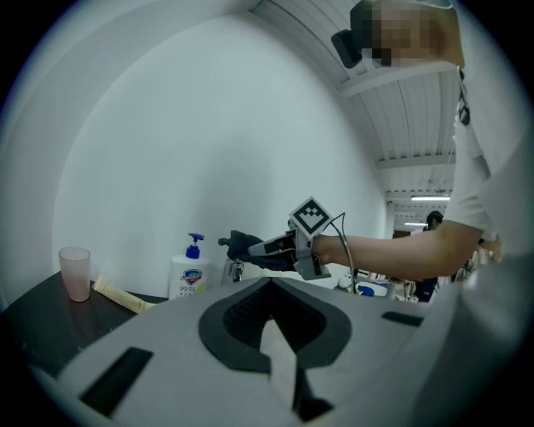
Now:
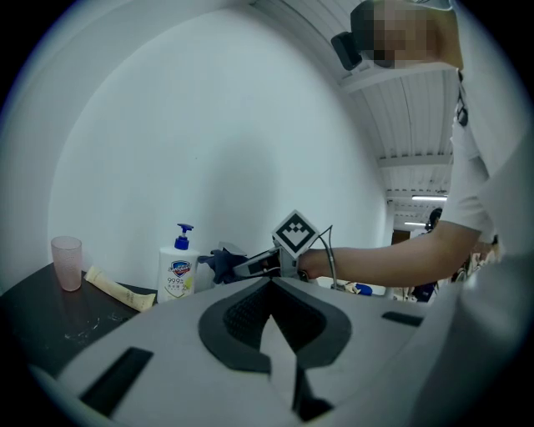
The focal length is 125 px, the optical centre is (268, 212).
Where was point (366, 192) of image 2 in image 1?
[366, 194]
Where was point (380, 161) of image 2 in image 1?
[378, 163]
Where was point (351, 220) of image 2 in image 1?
[352, 223]
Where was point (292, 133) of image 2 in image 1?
[294, 141]
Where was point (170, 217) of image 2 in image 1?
[179, 226]
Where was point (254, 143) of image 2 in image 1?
[259, 152]
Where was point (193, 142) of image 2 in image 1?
[199, 152]
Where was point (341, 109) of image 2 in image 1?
[340, 114]
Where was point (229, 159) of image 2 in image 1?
[234, 168]
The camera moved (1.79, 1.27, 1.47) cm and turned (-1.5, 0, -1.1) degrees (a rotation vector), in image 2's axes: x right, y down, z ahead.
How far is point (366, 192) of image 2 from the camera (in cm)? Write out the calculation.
Match in image 1: (366, 194)
Lens distortion: too large to triangulate
Depth by eye ≈ 125.3 cm
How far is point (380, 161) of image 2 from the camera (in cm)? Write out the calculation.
Match in image 1: (378, 163)
Lens distortion: too large to triangulate
Depth by eye ≈ 191.1 cm
